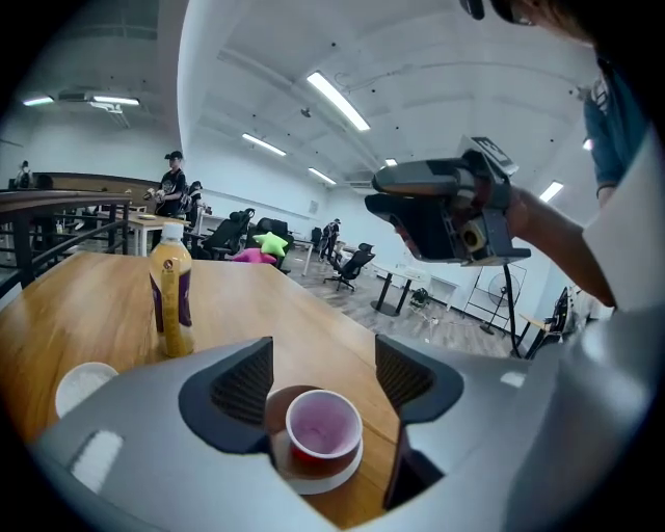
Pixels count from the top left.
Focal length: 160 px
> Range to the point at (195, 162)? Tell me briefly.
About 10.6 feet.
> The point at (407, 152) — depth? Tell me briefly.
The camera is 10.9 feet from the point at (407, 152).
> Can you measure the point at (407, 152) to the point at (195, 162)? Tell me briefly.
Around 19.4 feet.
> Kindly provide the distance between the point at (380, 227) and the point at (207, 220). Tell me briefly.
Close to 18.8 feet.
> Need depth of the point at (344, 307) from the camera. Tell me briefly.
Roughly 8.0 feet.
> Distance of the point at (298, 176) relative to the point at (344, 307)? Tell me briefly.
Estimated: 18.0 feet.
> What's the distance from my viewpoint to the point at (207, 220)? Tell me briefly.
13.3 feet.
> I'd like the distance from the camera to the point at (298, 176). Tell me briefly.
About 18.7 feet.
